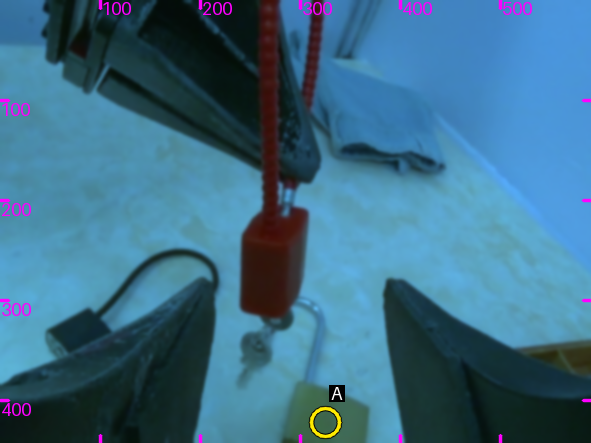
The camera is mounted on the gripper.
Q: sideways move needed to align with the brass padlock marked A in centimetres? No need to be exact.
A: right: 1
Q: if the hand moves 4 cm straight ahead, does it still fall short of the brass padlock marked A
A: no
